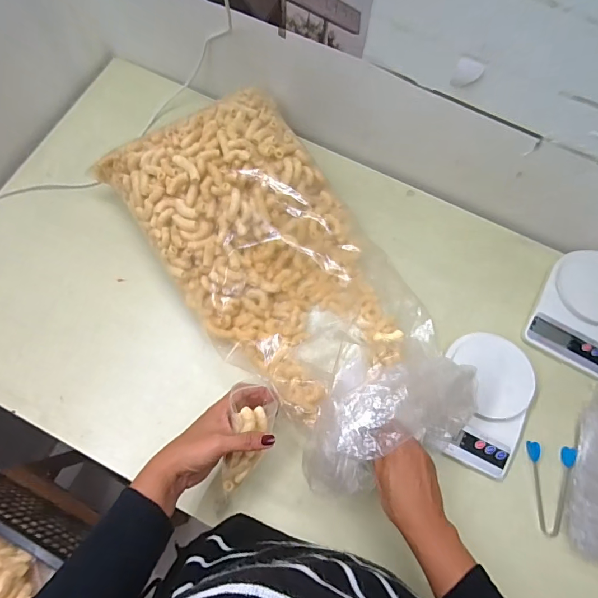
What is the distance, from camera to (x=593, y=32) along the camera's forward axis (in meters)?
0.406

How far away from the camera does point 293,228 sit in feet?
1.964

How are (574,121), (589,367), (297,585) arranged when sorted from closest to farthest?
(297,585) → (574,121) → (589,367)

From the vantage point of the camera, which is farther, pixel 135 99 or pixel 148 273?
pixel 135 99

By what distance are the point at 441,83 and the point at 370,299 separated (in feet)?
0.975

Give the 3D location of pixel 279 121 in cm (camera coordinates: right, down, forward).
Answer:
(-2.8, -26.2, 61.6)

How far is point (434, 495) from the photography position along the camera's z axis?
446 mm

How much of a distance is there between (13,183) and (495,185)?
2.521 ft

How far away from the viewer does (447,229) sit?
27.07 inches

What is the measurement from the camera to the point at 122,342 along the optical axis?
618mm

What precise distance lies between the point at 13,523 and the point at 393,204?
0.713 meters

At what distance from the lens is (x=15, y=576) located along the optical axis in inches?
20.00

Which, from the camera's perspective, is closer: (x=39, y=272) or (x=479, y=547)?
(x=479, y=547)

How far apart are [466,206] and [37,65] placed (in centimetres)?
72.1

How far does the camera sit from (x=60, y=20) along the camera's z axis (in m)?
0.644

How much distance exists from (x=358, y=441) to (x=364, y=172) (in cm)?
48.1

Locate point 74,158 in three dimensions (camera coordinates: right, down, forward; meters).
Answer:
(-0.382, -0.238, 0.711)

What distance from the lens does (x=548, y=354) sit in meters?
0.615

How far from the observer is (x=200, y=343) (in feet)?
1.991

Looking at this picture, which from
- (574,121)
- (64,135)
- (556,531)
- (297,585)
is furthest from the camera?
(64,135)

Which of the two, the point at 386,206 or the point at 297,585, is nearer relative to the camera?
the point at 297,585

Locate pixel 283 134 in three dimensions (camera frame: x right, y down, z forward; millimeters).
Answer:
(-23, -239, 606)

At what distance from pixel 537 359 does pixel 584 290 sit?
0.123 meters
